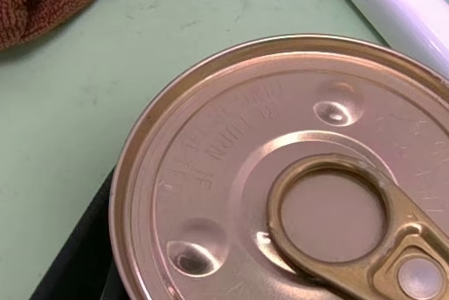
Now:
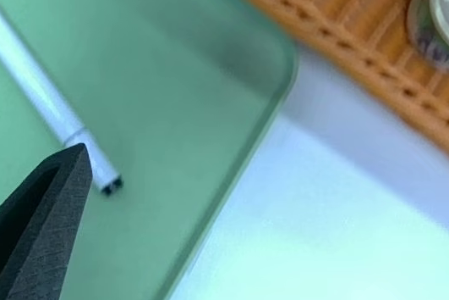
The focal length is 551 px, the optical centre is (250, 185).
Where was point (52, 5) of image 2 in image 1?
out of view
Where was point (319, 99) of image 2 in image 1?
out of view
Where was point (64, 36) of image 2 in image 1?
out of view
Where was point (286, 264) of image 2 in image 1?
out of view
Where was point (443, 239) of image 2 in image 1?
out of view
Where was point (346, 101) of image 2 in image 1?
out of view
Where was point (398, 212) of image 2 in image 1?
out of view
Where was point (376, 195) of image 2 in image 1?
out of view
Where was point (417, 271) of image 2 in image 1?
out of view
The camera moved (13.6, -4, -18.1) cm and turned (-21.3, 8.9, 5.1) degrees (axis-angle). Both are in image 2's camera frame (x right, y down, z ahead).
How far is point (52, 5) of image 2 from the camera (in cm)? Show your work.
In image 1: out of view, so can't triangulate
Depth by eye ≈ 31.8 cm
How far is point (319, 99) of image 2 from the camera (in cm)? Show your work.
In image 1: out of view, so can't triangulate
Depth by eye ≈ 34.4 cm
